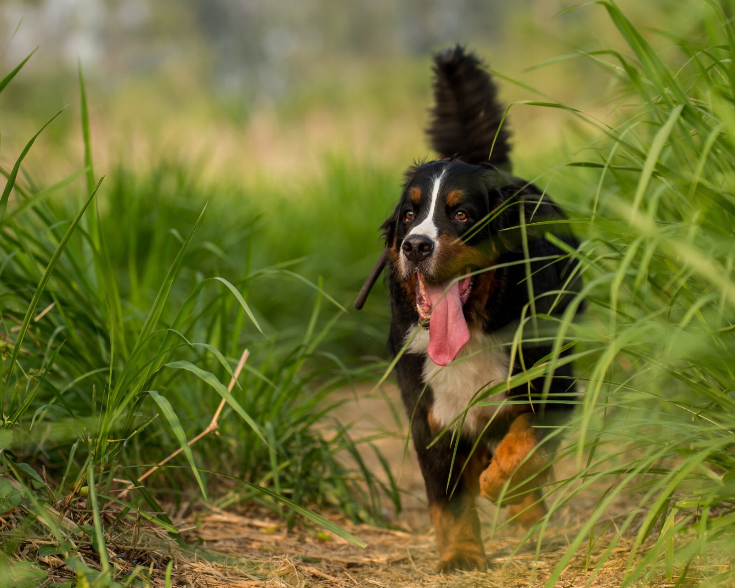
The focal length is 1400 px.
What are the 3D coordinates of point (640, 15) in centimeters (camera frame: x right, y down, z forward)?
(200, -204, 1027)

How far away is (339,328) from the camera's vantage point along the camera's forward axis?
34.3ft

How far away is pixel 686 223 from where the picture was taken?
131 inches

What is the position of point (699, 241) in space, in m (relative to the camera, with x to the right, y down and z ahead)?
(0.82, -0.13, 3.46)

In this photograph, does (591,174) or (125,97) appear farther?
(125,97)

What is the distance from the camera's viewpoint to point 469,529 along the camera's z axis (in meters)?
5.05

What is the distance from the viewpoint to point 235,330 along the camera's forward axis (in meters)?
6.05

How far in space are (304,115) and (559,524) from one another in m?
20.8

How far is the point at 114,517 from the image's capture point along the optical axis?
13.7ft

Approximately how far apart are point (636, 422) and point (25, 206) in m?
1.82

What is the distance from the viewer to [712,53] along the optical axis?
4.18 m

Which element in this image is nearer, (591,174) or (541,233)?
(541,233)

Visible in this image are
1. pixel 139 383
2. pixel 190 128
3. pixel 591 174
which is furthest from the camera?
pixel 190 128

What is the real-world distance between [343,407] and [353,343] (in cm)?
169

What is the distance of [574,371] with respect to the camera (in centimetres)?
552

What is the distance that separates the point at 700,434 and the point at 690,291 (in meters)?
0.41

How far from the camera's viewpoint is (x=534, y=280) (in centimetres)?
499

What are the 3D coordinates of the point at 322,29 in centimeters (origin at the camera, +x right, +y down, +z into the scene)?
(-186, -1096, 5819)

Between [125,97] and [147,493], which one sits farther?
[125,97]

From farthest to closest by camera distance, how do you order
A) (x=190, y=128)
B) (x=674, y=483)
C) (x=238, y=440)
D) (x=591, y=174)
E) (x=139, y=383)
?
(x=190, y=128)
(x=591, y=174)
(x=238, y=440)
(x=139, y=383)
(x=674, y=483)

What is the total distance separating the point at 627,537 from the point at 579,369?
1.67 meters

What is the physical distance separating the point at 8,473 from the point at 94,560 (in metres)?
0.34

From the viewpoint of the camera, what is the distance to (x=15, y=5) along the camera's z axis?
39.6 meters
